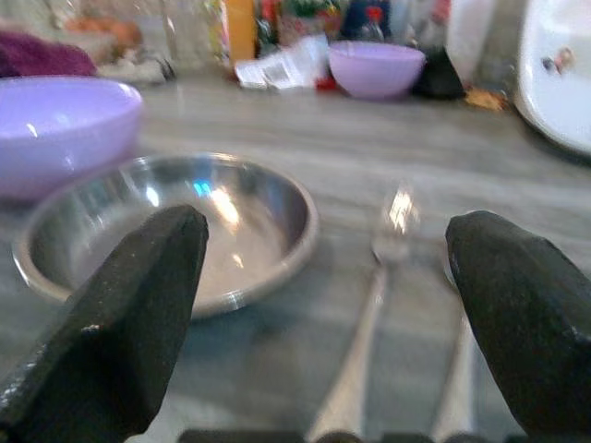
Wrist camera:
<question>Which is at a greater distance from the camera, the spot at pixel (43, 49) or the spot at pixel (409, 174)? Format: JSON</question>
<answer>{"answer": "spot at pixel (43, 49)"}</answer>
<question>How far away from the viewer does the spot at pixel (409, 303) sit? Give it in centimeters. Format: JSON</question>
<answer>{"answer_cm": 19.3}</answer>
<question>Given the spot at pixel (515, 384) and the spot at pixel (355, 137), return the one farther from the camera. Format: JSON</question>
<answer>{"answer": "spot at pixel (355, 137)"}</answer>
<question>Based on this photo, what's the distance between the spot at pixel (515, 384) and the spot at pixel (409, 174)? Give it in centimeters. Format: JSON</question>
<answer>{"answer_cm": 27.0}</answer>
